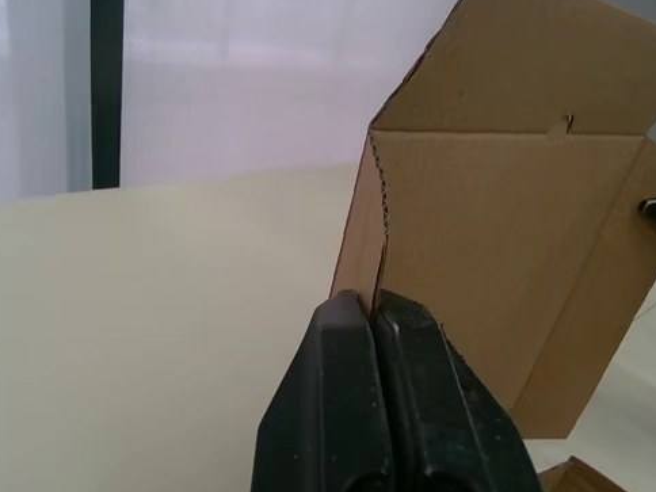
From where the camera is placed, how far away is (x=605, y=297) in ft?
0.823

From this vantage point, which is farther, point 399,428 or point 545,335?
point 545,335

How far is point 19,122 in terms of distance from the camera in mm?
649

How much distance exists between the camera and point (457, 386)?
0.216ft

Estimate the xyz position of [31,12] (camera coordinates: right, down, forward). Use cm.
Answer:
(-33.3, -26.2, 59.8)

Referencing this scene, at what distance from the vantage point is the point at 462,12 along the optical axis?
8.9 centimetres

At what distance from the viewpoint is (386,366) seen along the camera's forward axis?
2.76 inches

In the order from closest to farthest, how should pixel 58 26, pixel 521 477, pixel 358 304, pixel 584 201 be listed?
1. pixel 521 477
2. pixel 358 304
3. pixel 584 201
4. pixel 58 26

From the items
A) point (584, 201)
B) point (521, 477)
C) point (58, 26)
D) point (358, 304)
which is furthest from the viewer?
point (58, 26)

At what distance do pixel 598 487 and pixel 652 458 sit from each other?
11.3cm

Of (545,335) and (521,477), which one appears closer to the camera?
(521,477)

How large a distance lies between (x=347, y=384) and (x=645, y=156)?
204 millimetres

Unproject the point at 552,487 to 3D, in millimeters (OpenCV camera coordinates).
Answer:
(115, 124, 273)

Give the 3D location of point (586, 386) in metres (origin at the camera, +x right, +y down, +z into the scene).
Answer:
(0.131, 0.072, 0.273)

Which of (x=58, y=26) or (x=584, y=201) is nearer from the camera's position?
(x=584, y=201)

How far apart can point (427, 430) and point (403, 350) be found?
0.041 ft

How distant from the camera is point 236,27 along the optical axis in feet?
2.477

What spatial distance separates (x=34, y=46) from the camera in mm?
618

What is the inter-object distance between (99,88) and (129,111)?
0.069 meters

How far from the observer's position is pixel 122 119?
73.3 centimetres

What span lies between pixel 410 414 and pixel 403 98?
0.056m

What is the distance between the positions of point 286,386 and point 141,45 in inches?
28.83

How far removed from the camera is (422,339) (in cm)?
7.2
